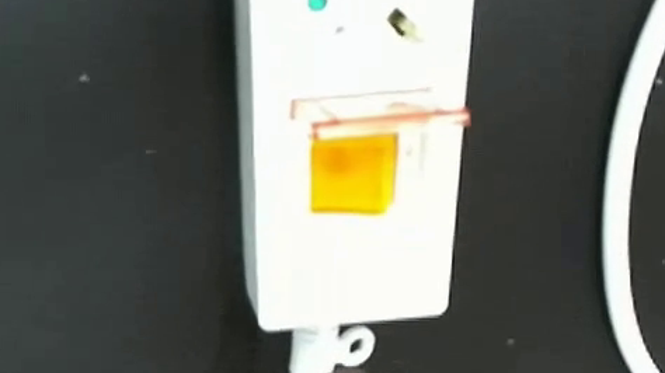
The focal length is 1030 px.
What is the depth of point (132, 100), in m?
0.269
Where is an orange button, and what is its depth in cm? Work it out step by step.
Pixel: (357, 159)
Edge pixels: (312, 173), (394, 173)
Size in pixels = 394 - 312 = 82 px
Actual size ~ 2.0 cm
Depth = focal length * actual size / size in pixels = 1030 * 2.0 / 82 = 25.1 cm
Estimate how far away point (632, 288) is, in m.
0.308
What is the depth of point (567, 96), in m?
0.276
